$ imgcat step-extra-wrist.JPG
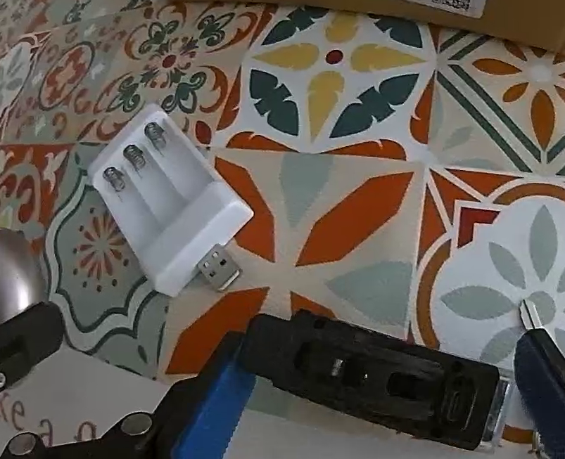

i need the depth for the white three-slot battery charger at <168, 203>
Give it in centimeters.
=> approx. 17.7 cm
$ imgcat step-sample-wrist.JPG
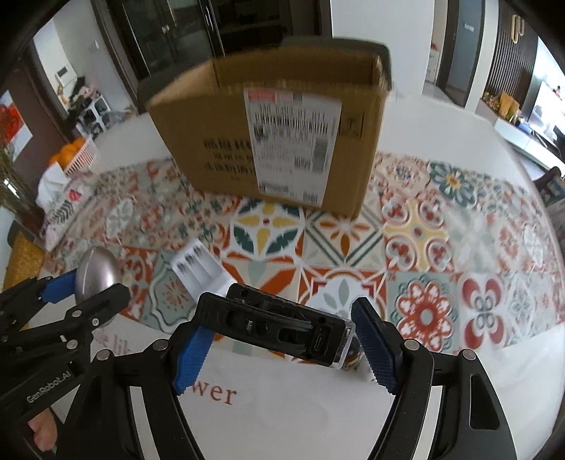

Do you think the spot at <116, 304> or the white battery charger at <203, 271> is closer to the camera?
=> the spot at <116, 304>
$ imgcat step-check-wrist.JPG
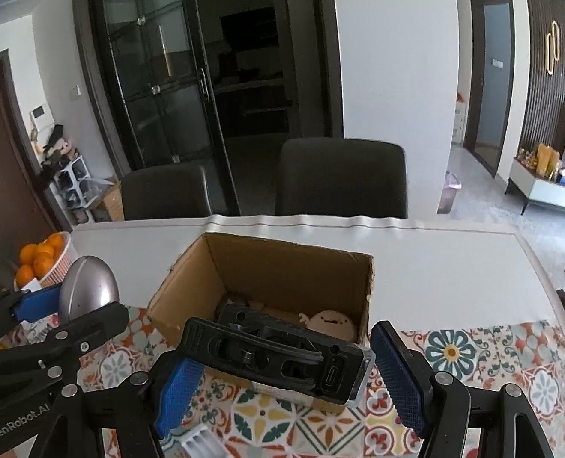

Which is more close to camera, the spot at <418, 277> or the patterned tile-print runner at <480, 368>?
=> the patterned tile-print runner at <480, 368>
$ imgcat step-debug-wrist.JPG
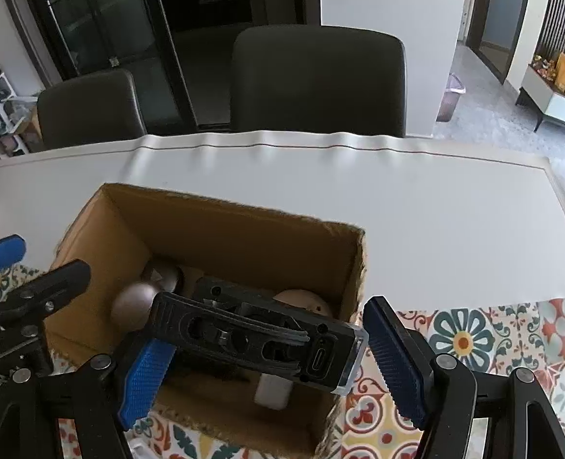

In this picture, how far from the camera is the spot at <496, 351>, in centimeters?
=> approx. 27.0 cm
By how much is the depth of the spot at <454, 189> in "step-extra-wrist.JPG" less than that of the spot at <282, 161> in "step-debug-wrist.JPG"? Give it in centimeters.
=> 30.6 cm
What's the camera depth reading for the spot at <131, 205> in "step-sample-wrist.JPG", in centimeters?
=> approx. 31.5 cm
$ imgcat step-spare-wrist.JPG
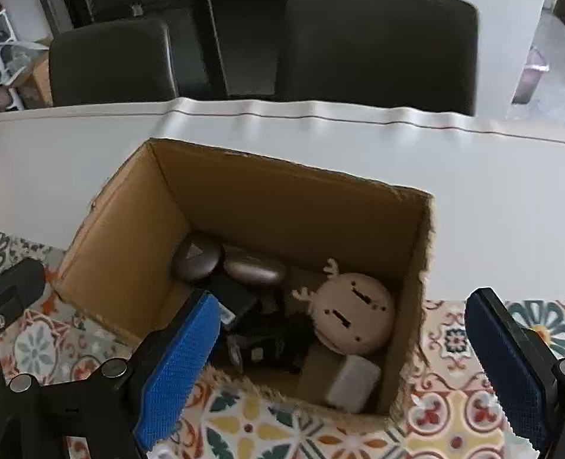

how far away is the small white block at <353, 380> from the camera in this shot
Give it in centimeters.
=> approx. 25.6 cm
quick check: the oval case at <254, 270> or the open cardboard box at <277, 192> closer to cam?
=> the open cardboard box
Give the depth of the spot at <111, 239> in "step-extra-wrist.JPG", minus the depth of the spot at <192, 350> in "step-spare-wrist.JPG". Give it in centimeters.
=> 9.3 cm
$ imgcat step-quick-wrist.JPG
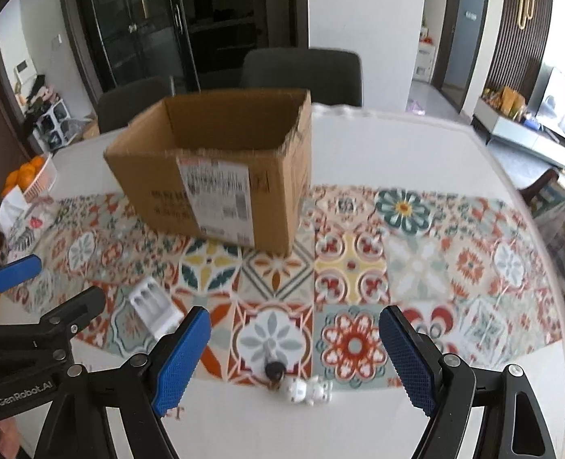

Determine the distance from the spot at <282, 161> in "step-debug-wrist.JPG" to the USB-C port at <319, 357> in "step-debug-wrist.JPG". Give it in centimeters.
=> approx. 39.1 cm
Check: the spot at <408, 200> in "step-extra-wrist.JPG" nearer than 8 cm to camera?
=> no
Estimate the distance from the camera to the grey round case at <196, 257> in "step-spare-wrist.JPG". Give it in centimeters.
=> approx. 35.7 cm
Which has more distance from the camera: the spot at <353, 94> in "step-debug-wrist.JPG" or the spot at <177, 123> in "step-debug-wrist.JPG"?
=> the spot at <177, 123> in "step-debug-wrist.JPG"
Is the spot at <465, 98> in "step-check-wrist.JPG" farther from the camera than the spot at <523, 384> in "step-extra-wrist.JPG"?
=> yes
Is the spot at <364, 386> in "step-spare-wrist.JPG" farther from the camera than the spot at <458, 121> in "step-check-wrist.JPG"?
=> no
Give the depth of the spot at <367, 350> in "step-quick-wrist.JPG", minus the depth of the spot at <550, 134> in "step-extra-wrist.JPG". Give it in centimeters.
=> 9.5 cm
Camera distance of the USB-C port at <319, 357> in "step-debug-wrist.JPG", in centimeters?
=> approx. 9.4 cm
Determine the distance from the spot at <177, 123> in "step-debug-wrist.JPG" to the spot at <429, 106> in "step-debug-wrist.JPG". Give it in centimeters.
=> approx. 144.3 cm
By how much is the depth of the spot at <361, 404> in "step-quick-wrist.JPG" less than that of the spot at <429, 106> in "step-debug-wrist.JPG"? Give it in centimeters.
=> 108.1 cm
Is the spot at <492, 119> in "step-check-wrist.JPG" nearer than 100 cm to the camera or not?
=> no
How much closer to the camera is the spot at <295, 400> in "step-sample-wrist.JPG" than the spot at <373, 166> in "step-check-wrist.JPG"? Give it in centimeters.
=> 53.7 cm
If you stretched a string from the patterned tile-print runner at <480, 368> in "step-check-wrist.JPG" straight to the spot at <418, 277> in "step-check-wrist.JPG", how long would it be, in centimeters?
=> approx. 20.8 cm
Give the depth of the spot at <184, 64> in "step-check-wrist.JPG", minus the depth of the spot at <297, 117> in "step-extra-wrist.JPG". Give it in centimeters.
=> 109.3 cm
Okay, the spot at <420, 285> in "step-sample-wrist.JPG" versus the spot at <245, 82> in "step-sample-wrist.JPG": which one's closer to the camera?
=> the spot at <420, 285> in "step-sample-wrist.JPG"
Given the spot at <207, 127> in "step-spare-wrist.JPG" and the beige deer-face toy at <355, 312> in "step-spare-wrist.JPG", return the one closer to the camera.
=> the beige deer-face toy at <355, 312> in "step-spare-wrist.JPG"
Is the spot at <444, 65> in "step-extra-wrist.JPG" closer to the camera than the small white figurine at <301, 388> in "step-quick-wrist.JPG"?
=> yes
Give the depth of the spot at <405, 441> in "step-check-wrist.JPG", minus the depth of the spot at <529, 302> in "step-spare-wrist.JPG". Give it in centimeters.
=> -9.0 cm
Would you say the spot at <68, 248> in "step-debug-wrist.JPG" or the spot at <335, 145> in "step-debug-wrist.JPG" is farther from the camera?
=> the spot at <335, 145> in "step-debug-wrist.JPG"
